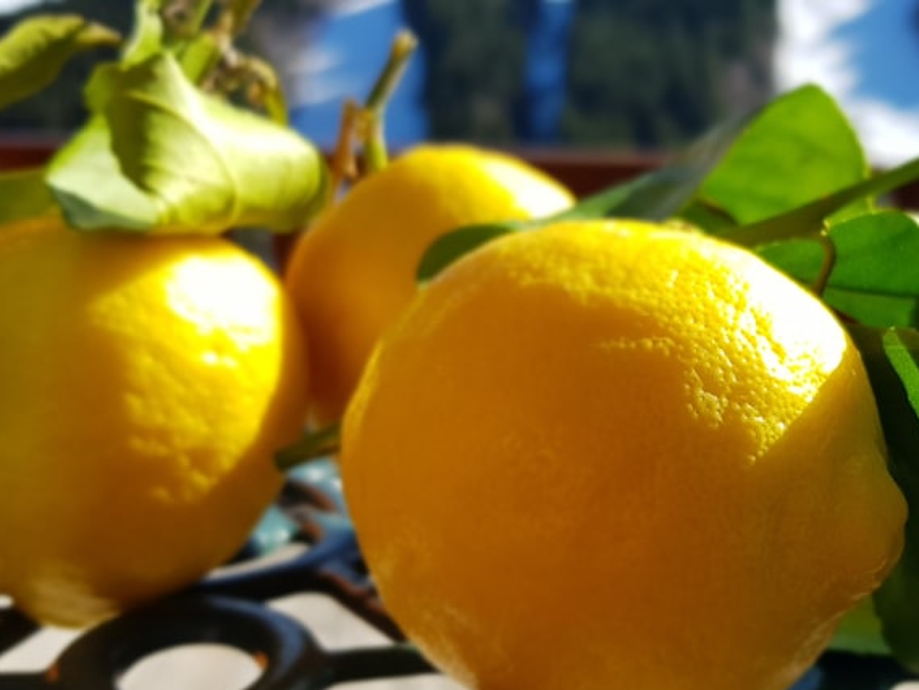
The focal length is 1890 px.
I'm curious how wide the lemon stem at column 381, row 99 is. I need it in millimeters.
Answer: 4 millimeters
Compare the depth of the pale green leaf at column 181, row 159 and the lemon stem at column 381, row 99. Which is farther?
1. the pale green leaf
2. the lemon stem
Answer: 2
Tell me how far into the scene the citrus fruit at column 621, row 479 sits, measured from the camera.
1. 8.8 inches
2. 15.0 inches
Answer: 1
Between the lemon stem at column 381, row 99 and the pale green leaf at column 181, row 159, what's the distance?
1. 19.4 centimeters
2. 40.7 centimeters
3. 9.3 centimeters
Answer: 3
